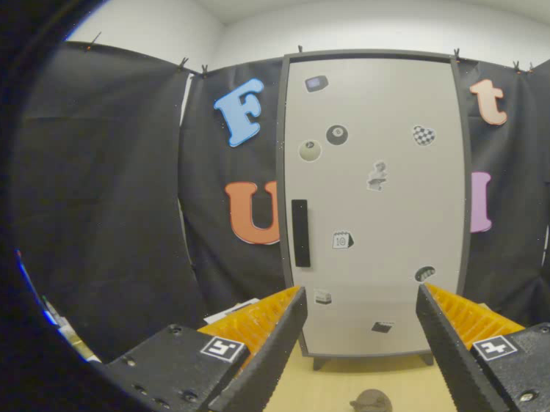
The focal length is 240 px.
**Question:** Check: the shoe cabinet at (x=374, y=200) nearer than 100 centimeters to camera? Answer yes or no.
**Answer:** yes

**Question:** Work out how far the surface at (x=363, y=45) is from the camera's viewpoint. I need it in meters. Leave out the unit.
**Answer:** 0.974

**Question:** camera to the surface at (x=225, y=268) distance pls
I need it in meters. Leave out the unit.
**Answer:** 1.172

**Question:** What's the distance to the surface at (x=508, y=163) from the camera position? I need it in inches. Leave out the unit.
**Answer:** 27.5

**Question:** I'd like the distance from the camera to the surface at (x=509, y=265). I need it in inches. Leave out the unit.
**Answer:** 27.7

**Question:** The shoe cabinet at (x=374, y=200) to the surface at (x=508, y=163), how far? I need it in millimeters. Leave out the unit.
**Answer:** 987

